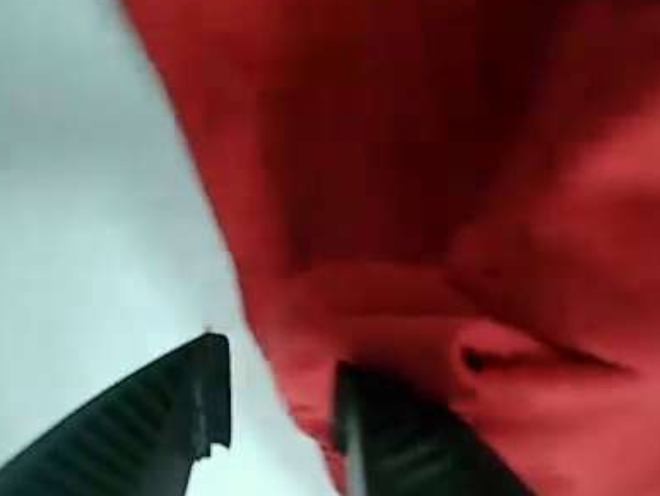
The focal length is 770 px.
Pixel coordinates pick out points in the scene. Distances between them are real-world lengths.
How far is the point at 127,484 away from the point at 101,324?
0.265ft

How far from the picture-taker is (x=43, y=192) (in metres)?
0.158

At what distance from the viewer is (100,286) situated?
0.547ft

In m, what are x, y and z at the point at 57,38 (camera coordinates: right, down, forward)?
(-0.053, -0.041, 0.148)

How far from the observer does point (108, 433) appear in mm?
103

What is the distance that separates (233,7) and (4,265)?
75 mm

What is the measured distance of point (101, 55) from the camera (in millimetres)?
150

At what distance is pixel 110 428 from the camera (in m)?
0.104

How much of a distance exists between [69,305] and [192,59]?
0.064 m

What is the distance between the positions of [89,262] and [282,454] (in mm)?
65

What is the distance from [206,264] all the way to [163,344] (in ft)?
0.073

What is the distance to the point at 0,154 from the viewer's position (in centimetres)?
15.5

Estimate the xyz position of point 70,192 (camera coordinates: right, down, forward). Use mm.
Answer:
(-54, -12, 159)

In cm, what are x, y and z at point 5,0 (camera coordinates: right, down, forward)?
(-6.2, -4.8, 14.5)

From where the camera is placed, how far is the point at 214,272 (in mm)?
168

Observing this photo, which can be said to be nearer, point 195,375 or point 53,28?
point 195,375

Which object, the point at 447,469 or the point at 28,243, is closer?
the point at 447,469

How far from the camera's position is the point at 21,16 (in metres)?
0.146

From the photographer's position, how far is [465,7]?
0.138 metres

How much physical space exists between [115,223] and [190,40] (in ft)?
0.148

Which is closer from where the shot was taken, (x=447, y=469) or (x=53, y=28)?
(x=447, y=469)
